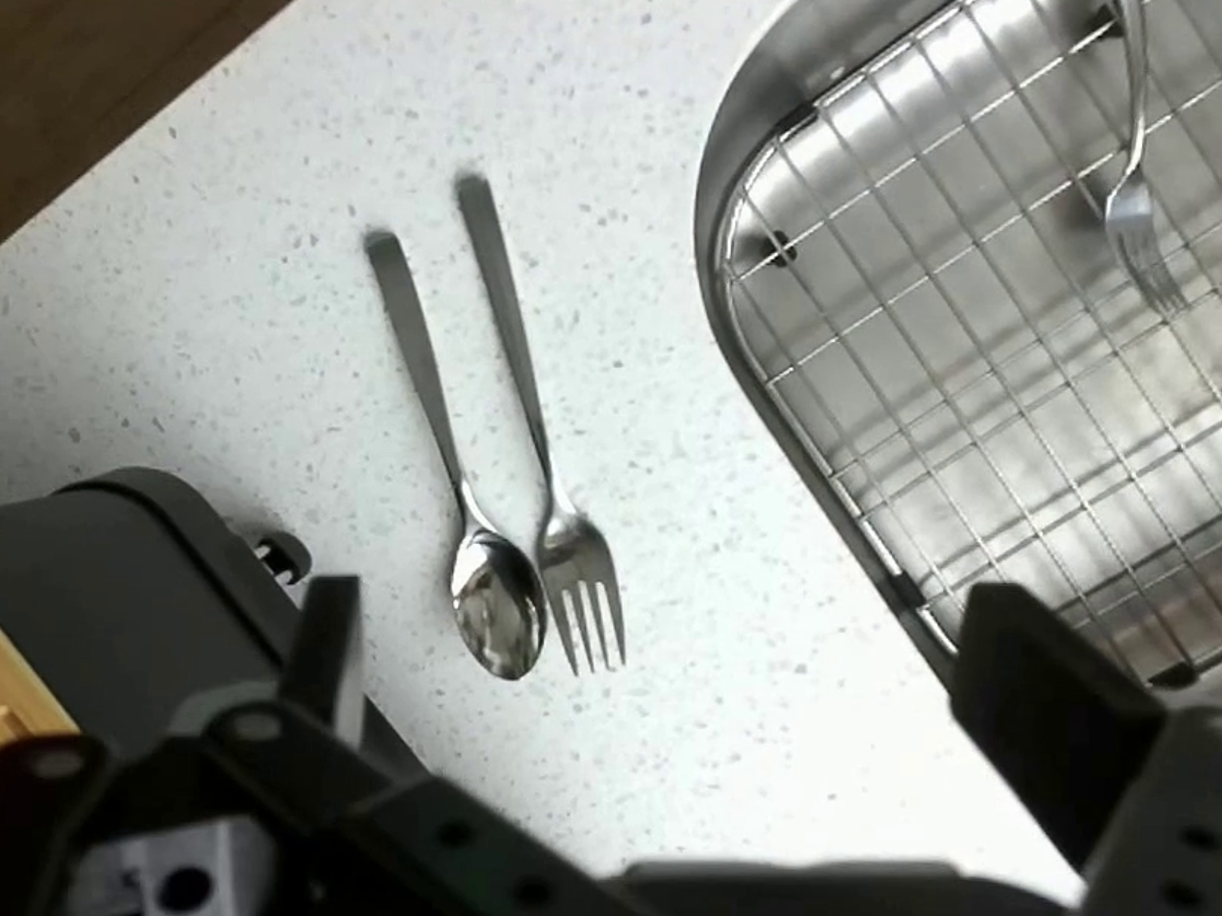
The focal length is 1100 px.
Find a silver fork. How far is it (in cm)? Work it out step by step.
Location: (571, 550)
Endpoints: (474, 176), (597, 650)
Apparent span = √((597 − 474)² + (650 − 176)²) = 490 px
Actual span ≈ 17.4 cm
Distance from the camera = focal length × actual span ÷ apparent span = 1100 × 17.4 ÷ 490 = 39.1 cm
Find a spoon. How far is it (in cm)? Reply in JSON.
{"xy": [497, 600], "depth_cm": 40.5}
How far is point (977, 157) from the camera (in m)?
0.569
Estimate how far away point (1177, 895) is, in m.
0.084
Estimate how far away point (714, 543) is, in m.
0.391
